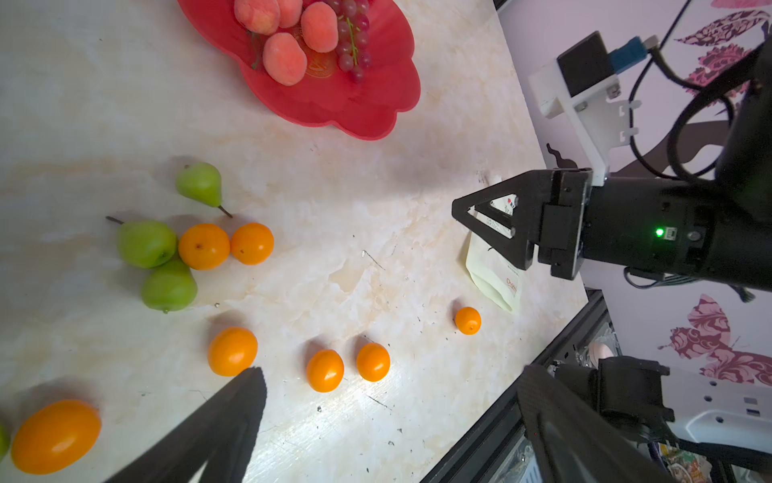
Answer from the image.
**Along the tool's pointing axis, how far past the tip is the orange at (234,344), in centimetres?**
8.1 centimetres

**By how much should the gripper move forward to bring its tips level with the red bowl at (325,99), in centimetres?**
28.7 centimetres

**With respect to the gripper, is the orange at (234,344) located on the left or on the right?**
left

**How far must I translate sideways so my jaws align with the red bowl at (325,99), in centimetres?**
left by 7.1 centimetres

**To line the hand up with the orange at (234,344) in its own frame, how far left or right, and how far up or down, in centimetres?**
left by 11.2 centimetres, down by 7.1 centimetres

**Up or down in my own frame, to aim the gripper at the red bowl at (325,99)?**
up

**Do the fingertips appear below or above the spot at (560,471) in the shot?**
above

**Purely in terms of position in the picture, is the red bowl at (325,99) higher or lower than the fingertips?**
higher

